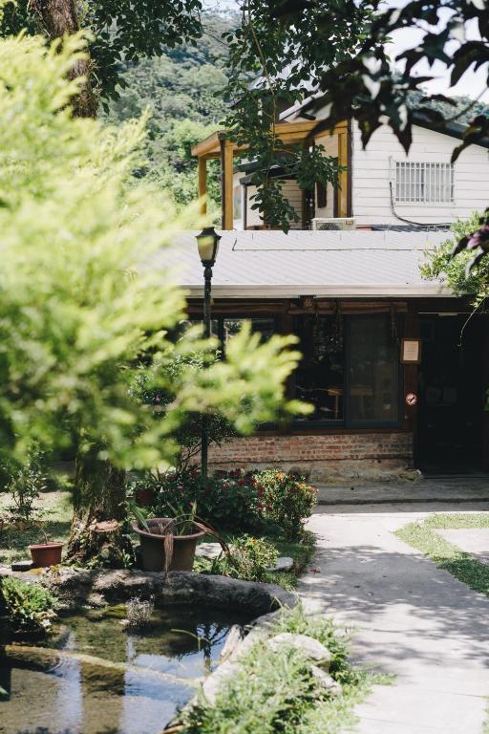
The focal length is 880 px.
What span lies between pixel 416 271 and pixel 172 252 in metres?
11.3

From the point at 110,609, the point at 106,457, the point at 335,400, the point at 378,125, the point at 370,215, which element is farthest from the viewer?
the point at 370,215

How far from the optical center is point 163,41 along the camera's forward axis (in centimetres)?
1368

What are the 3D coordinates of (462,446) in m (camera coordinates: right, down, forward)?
(4.39, 1.60, 17.64)

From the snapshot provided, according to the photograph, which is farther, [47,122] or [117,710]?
[117,710]

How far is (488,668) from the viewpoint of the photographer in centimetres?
628

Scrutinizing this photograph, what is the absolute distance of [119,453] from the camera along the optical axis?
112 inches

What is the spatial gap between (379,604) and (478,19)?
5516mm

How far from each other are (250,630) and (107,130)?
4432mm

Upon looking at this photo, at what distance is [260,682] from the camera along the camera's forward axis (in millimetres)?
5152

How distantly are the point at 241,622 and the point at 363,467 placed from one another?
729cm

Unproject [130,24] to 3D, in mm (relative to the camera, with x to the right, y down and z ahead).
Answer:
(-1731, -5193, 13305)

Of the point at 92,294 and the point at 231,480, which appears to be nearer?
the point at 92,294

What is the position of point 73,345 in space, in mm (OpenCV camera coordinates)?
(-526, -66, 2693)

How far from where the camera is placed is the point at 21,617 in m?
7.20

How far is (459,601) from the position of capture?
8125mm

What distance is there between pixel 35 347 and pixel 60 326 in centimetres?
11

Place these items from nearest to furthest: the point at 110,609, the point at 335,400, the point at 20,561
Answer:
the point at 110,609, the point at 20,561, the point at 335,400

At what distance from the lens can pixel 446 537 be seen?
36.0ft

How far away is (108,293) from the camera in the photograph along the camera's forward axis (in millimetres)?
2752

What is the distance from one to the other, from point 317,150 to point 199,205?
27.9ft

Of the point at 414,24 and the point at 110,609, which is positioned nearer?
the point at 414,24

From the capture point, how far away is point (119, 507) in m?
9.25
